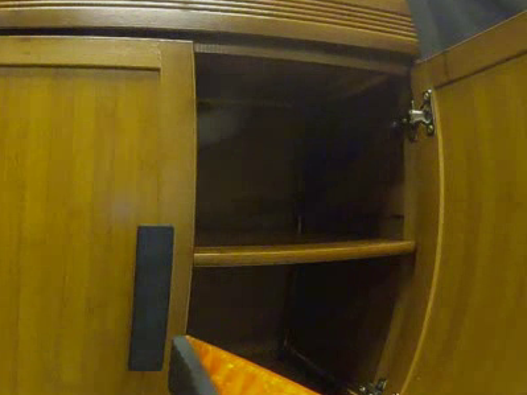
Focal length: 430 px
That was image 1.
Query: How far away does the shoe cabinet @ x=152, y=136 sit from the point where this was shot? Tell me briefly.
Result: Depth: 0.361 meters.
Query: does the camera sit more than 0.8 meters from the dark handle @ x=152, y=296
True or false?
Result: False
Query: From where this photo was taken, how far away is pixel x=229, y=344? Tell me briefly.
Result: It's 0.775 meters away.
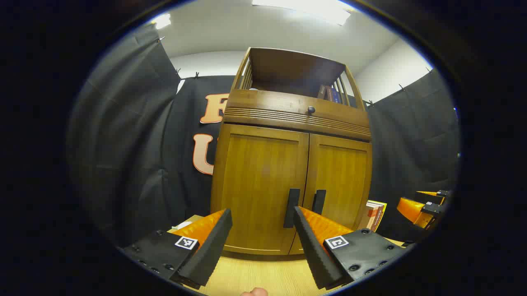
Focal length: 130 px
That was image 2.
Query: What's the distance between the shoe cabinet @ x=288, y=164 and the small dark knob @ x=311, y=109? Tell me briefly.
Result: About 0.214 meters, straight-line.
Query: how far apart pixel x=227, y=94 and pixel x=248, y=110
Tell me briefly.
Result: About 0.642 meters apart.
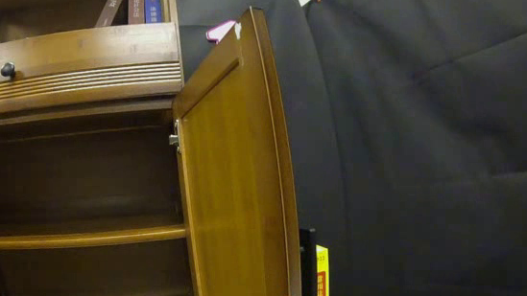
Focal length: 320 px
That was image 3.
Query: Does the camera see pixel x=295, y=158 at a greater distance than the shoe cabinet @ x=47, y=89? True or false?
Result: True
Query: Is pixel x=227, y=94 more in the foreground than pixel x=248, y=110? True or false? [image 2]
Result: False
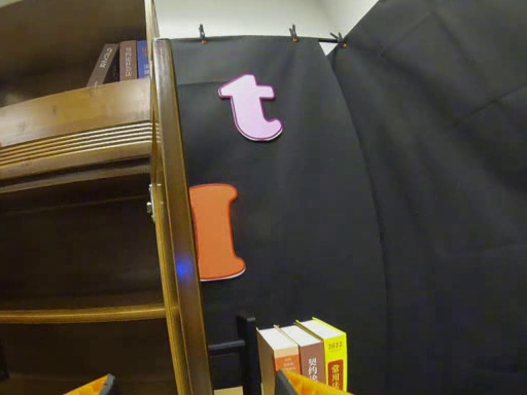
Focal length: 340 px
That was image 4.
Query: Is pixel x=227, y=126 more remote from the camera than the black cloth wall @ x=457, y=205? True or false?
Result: True
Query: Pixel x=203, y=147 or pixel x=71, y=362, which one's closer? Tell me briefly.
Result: Should be pixel x=71, y=362.
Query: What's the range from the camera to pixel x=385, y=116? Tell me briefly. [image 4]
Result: 1.030 meters from the camera.
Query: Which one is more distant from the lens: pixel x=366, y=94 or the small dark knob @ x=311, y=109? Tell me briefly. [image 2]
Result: That's pixel x=366, y=94.
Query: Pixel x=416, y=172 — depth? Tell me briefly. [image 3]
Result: Pixel x=416, y=172 sits about 0.882 meters away.
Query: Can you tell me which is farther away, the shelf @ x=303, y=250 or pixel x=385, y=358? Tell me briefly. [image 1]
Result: That would be pixel x=385, y=358.
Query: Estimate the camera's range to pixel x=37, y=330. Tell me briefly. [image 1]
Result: About 0.328 meters.
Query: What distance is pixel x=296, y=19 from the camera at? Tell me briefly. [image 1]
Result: Estimated at 0.415 meters.
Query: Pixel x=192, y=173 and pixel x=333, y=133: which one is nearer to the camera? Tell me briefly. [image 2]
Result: That would be pixel x=333, y=133.
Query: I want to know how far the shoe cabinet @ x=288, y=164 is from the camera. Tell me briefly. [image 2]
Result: It's 0.387 meters away.
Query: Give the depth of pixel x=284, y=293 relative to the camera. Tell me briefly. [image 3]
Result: Approximately 0.186 meters.
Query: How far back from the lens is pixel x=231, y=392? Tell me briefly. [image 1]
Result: The depth is 0.118 meters.
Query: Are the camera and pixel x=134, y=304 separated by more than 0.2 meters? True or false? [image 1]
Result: True
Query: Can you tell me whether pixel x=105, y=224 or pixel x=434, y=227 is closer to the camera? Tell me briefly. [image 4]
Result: That's pixel x=105, y=224.
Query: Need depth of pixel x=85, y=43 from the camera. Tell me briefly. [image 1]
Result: Estimated at 0.332 meters.
